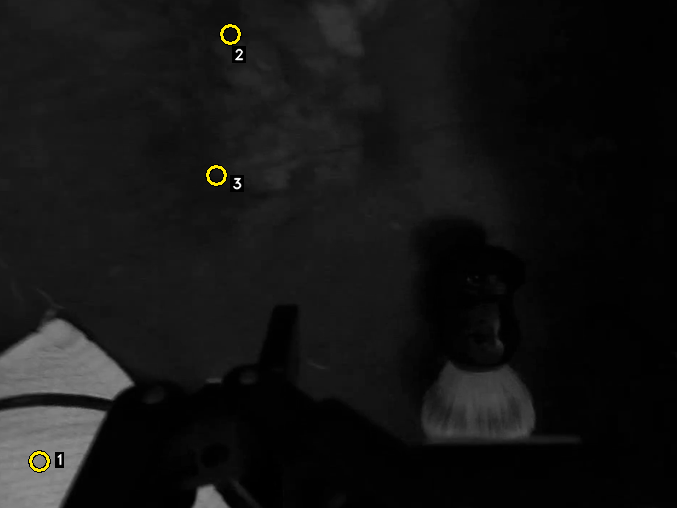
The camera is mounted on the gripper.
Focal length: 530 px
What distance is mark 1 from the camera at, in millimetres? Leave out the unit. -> 225
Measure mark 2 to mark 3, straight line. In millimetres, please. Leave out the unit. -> 53
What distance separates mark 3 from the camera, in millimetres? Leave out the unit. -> 212
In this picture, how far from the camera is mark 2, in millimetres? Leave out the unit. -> 191
